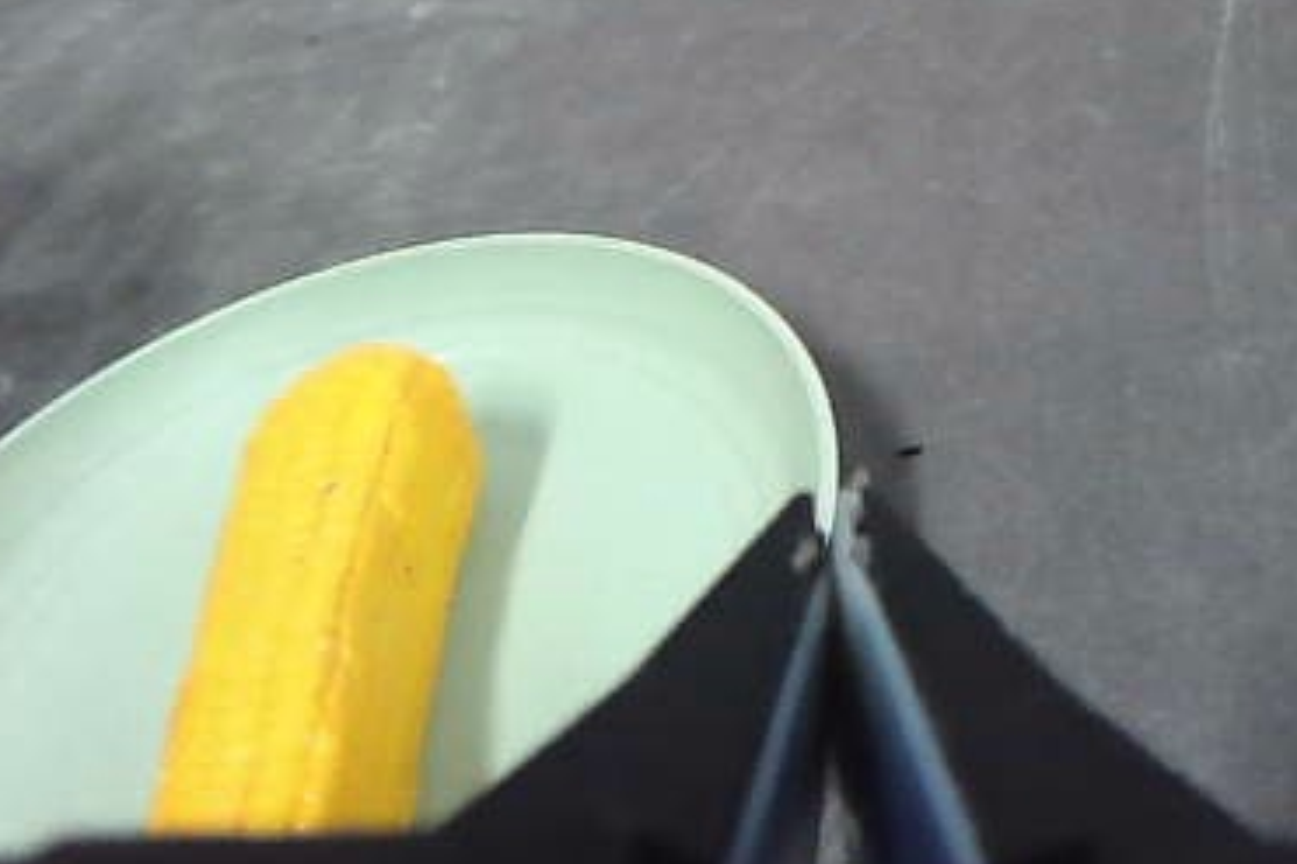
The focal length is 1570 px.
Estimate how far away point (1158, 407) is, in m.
0.307
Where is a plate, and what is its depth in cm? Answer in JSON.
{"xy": [672, 407], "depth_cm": 32.9}
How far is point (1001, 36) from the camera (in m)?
0.442
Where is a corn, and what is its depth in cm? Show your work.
Position in the image: (337, 592)
Opposite edges: (209, 573), (448, 623)
Size in pixels = sqrt((448 - 209)^2 + (623 - 573)^2) = 244 px
Actual size: about 4.2 cm
Depth = focal length * actual size / size in pixels = 1570 * 4.2 / 244 = 27.0 cm
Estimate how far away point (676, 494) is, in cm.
31.2
